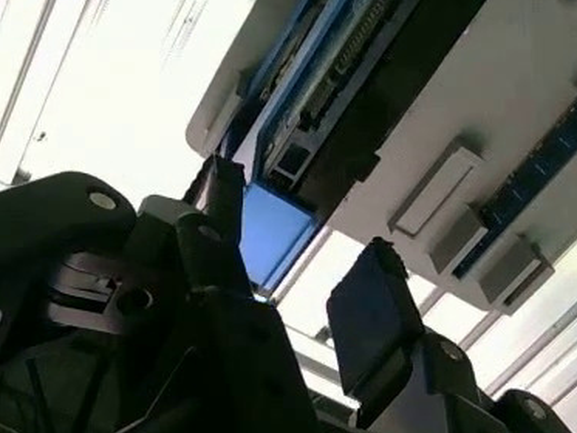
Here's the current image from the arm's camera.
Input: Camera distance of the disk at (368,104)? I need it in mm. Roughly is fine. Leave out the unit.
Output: 158
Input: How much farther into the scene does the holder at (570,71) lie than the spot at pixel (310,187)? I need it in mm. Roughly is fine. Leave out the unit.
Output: 138
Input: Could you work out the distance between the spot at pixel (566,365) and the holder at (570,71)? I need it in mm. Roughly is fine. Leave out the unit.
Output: 193
